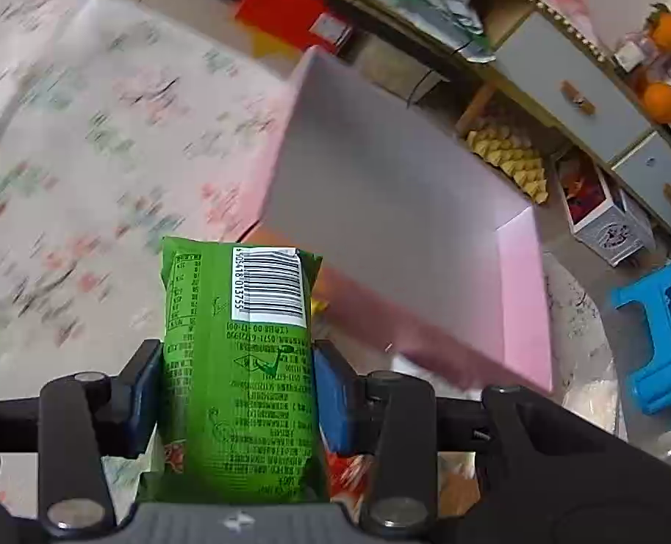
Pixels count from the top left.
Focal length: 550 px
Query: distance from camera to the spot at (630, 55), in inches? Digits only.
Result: 42.2
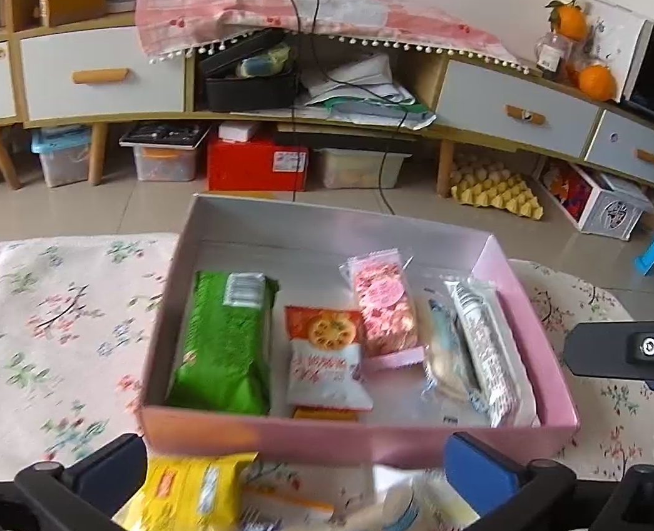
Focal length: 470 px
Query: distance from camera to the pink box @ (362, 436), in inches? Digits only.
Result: 8.7
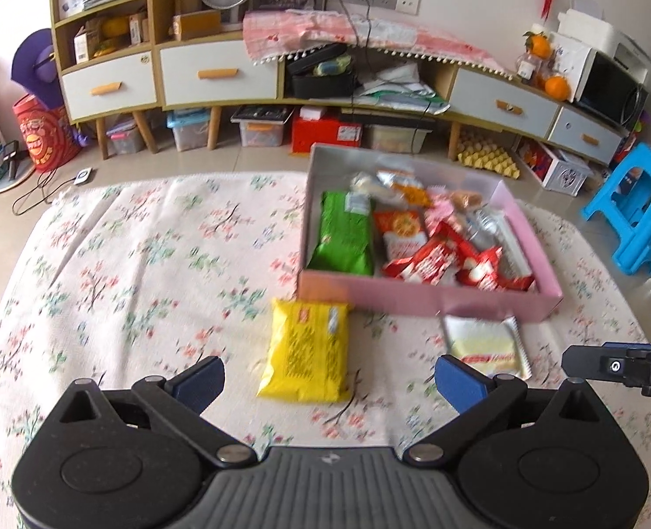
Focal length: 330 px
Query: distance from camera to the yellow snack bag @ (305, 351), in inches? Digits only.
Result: 8.6
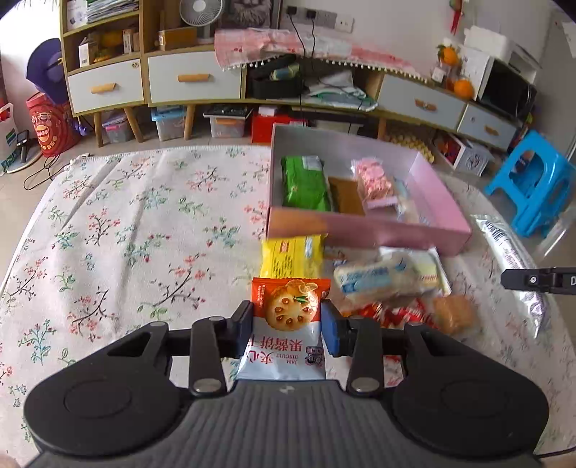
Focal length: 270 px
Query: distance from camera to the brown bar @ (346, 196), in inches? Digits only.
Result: 12.8
